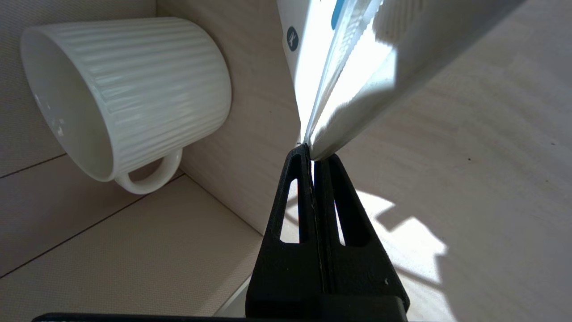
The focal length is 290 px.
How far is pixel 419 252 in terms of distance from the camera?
190mm

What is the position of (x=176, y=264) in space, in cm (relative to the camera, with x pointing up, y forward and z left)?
(-8.3, 24.6, 9.3)

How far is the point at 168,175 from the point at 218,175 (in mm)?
48

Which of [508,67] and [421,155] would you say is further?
[421,155]

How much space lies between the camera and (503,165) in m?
0.14

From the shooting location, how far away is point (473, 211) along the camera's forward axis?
0.16 metres

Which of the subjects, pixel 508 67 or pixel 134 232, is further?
pixel 134 232

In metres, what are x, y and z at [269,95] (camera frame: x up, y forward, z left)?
(0.050, 0.204, 0.012)

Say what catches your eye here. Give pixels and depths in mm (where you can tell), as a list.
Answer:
- bag (344, 75)
- white ribbed mug (125, 94): 152 mm

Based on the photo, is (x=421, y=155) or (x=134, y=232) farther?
(x=134, y=232)

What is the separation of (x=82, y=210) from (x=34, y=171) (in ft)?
0.16

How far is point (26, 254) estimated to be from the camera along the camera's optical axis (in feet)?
0.72

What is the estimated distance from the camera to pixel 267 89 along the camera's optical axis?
20.2 cm

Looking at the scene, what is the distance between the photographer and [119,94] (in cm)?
14.9

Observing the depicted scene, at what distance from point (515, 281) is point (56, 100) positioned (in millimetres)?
303

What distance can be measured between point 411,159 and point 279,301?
128mm

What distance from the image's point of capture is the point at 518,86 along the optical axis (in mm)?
126

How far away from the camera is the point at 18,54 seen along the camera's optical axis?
0.18 metres
